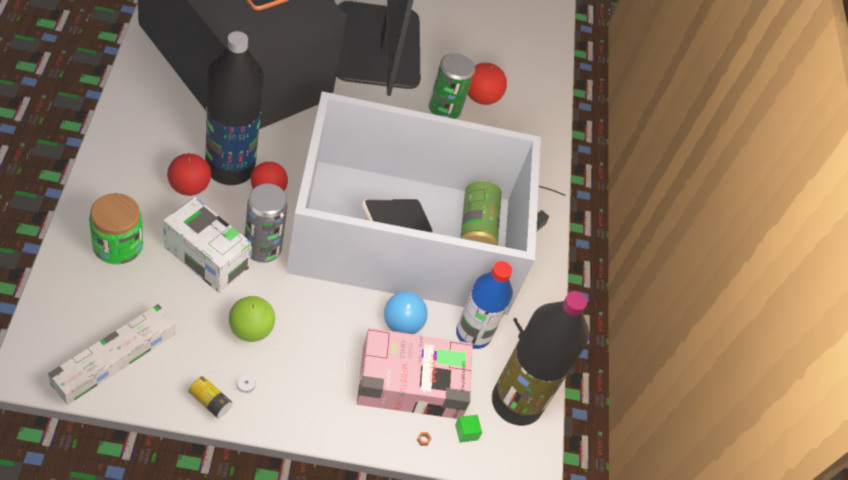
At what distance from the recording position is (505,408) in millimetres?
1632

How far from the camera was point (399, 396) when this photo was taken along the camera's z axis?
1.590m

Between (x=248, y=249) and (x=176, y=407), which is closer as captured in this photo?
(x=176, y=407)

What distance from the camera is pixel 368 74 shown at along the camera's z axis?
6.618 ft

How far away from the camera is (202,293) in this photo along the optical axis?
1.684 meters

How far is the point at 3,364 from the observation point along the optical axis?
5.092 ft

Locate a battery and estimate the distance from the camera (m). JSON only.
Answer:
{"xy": [210, 397], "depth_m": 1.550}

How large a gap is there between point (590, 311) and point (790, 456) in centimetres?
107.4

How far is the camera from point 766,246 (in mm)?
1726

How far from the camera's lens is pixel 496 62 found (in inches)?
83.36

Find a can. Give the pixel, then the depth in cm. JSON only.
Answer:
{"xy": [451, 85], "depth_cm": 191.8}

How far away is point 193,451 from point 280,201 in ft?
2.528

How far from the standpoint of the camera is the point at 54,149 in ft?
8.322

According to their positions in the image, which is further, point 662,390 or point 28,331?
point 662,390

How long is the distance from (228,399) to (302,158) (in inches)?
20.02

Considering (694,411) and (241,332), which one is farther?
(694,411)

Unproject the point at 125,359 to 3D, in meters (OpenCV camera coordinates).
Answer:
(-0.448, 0.179, 1.567)

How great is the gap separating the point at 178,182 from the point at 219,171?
7.9cm

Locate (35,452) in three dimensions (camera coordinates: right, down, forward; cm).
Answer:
(-78.4, 42.9, 210.5)
